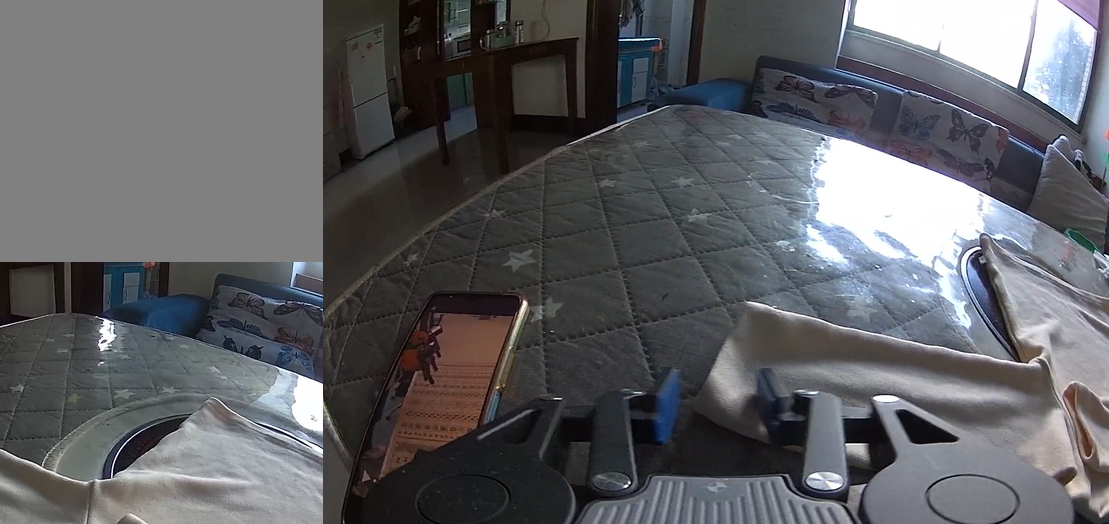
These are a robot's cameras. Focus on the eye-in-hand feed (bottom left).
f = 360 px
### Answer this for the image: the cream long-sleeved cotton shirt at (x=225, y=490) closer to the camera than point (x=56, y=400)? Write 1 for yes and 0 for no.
1

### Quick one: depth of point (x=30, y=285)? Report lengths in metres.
2.925 metres

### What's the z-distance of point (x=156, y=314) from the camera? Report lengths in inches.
62.2 inches

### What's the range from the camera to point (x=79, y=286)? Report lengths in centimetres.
272.6 centimetres

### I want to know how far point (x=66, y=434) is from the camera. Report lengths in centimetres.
33.5 centimetres

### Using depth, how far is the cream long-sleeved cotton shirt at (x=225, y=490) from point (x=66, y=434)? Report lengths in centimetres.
15.8 centimetres

